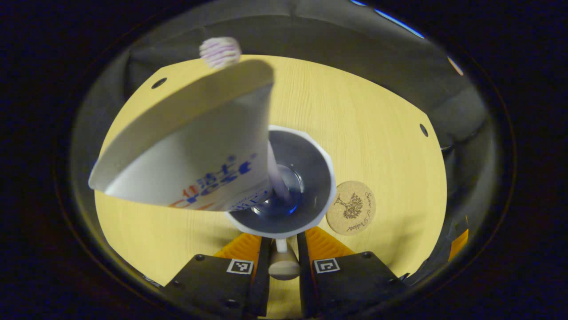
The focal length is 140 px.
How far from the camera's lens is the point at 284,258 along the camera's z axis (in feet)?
0.26

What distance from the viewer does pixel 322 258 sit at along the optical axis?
0.244 ft

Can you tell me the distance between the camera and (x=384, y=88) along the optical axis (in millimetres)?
316

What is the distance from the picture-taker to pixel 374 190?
197 mm

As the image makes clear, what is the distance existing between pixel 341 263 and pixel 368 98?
38.3 cm

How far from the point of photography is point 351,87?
0.28 metres

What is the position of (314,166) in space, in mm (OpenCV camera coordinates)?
(25, 1, 115)

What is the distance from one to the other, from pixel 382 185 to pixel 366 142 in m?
0.10

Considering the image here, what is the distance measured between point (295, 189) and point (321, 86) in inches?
10.29

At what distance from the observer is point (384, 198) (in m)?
0.20

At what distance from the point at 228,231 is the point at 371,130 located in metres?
0.31

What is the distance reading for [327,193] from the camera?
0.317ft

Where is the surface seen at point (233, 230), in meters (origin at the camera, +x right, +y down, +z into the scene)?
(-0.065, 0.095, 0.158)

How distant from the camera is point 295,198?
0.14 metres

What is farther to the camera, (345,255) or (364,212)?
(364,212)

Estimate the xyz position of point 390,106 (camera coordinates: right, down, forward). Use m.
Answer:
(0.306, -0.191, 0.289)

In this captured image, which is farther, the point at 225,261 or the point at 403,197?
the point at 403,197

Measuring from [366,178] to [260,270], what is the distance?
20.8 cm

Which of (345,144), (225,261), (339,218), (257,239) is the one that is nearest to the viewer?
(225,261)

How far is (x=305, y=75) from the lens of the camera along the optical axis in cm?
26.9

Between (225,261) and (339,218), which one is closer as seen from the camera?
(225,261)

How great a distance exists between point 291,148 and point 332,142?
0.12 meters

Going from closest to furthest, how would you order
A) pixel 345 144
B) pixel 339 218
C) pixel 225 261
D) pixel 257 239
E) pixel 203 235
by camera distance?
pixel 225 261 < pixel 257 239 < pixel 203 235 < pixel 339 218 < pixel 345 144
